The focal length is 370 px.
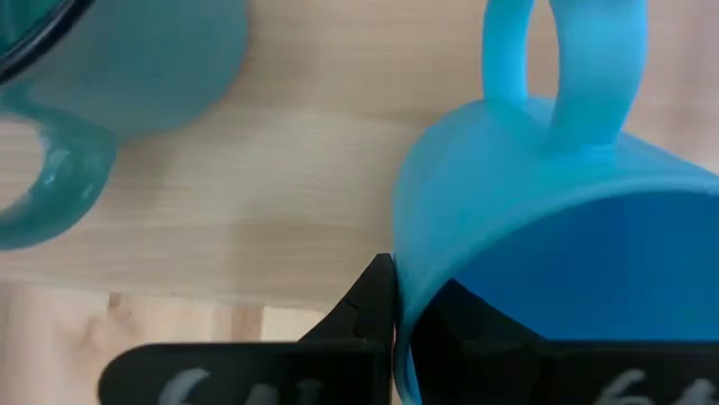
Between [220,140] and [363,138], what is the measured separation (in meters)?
0.065

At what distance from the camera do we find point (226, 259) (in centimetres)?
16.7

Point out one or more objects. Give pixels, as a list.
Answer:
- handle (562, 68)

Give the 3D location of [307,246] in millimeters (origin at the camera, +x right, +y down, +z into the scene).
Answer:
(-26, 19, 171)

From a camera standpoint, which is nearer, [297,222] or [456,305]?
[456,305]

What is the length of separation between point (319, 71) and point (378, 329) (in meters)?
0.138

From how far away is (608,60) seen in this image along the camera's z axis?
6.6 cm

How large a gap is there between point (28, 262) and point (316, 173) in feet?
0.451

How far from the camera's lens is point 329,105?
6.72 inches

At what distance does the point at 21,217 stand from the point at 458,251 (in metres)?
0.144

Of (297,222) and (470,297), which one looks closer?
(470,297)

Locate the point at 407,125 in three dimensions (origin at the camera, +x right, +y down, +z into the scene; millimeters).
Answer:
(21, -39, 173)

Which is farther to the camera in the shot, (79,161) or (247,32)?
(247,32)

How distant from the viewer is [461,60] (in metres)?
0.172

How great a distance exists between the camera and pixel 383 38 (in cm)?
17.0

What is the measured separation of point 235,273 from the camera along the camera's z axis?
168 mm

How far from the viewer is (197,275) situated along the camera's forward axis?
168 millimetres

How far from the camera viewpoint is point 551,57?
6.85 inches
